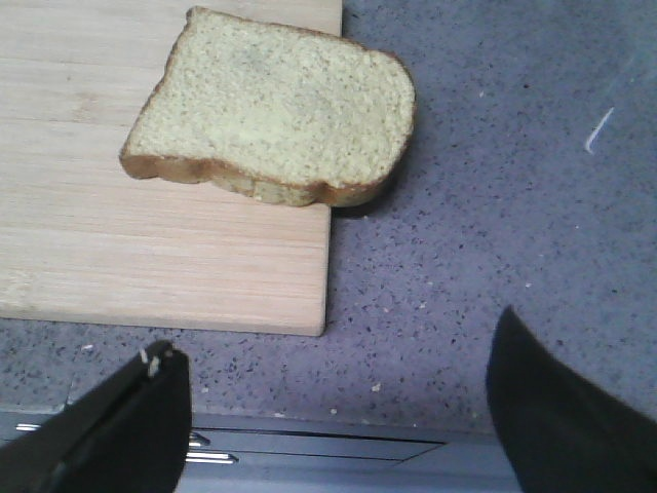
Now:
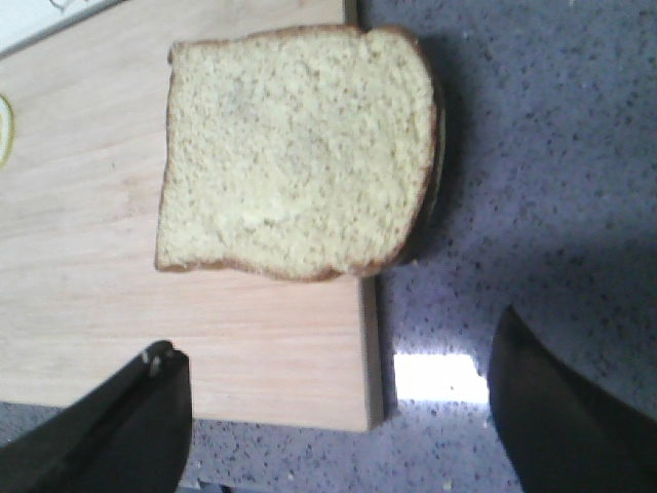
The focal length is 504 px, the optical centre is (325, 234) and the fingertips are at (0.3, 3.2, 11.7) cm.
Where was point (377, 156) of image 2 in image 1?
[371, 120]
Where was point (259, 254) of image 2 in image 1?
[252, 161]
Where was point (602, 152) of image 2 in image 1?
[497, 175]
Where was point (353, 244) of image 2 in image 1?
[345, 170]
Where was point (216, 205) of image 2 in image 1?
[211, 120]
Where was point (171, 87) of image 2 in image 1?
[184, 32]
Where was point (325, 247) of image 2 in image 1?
[320, 167]
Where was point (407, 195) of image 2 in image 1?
[391, 148]
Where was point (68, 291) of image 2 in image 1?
out of view
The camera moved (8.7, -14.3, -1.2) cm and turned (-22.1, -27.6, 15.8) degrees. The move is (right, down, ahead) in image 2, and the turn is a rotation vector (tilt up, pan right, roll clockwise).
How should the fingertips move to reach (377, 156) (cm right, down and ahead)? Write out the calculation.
Same point in image 1: (371, 120)
Lens distortion: small
Corrected for the turn = (371, 120) rotated by (22.1, 27.6, -15.8) degrees = (607, -222)
Disparity in y = -222 - 156 = -378 px
Pixels from centre = -222 - 234 = -456 px
Depth = (focal length * move down - pixels from centre * move ahead) / disparity = (504 * (-14.3) - (-456) * (-1.2)) / (-378) = (-7207.2 - 547.2) / (-378) = -7754.4 / (-378) = 20.5 cm
Right of the camera = (x - centre x) * depth / focal length = (377 - 325) * 20.5 / 504 = 2.1 cm
Down from the camera = (y - centre y) * depth / focal length = (156 - 234) * 20.5 / 504 = -3.2 cm
From the fingertips = (right, down, depth) - fingertips = (2.1, -3.2, 20.5) - (0.3, 3.2, 11.7) = (1.8, -6.4, 8.8) cm
Between the fingers? no
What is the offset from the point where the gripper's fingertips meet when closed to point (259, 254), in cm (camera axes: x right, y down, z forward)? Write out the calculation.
Same point in image 1: (252, 161)
Lens distortion: small
Corrected for the turn = (252, 161) rotated by (22.1, 27.6, -15.8) degrees = (457, -79)
Disparity in y = -79 - 254 = -333 px
Pixels from centre = -79 - 234 = -313 px
Depth = (focal length * move down - pixels from centre * move ahead) / disparity = (504 * (-14.3) - (-313) * (-1.2)) / (-333) = (-7207.2 - 375.6) / (-333) = -7582.8 / (-333) = 22.8 cm
Right of the camera = (x - centre x) * depth / focal length = (259 - 325) * 22.8 / 504 = -3.0 cm
Down from the camera = (y - centre y) * depth / focal length = (254 - 234) * 22.8 / 504 = 0.9 cm
From the fingertips = (right, down, depth) - fingertips = (-3.0, 0.9, 22.8) - (0.3, 3.2, 11.7) = (-3.3, -2.3, 11.1) cm
Between the fingers? no
